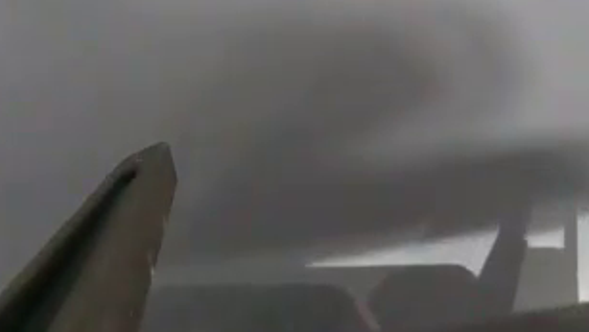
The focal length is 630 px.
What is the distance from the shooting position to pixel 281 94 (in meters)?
0.161

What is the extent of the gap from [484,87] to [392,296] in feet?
0.196

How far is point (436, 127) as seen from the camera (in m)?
0.158

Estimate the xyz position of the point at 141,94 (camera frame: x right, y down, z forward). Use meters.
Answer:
(-0.038, -0.017, 0.163)

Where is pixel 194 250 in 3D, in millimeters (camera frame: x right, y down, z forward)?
(-23, 20, 150)

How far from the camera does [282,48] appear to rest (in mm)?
165

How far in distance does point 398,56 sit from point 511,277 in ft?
0.207

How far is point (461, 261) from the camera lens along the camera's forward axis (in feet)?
0.482

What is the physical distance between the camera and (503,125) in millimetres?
157

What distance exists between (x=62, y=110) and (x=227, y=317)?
0.214 ft

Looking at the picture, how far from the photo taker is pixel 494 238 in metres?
0.148

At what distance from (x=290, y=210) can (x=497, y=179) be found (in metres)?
0.052

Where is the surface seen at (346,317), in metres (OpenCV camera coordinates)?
(0.012, 0.035, 0.144)

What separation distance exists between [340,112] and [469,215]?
0.041 meters

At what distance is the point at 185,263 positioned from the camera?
14.9 cm

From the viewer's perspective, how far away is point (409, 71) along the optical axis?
0.162m

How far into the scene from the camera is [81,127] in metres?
0.161

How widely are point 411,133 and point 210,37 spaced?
0.187ft
